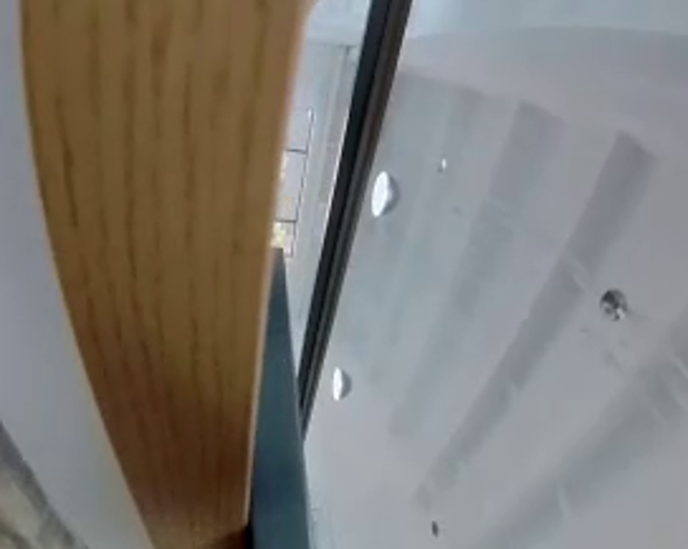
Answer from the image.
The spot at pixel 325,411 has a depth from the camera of 723 cm.
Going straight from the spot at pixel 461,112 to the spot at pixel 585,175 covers 258 cm.
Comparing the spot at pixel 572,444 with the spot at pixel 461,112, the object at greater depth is the spot at pixel 461,112.
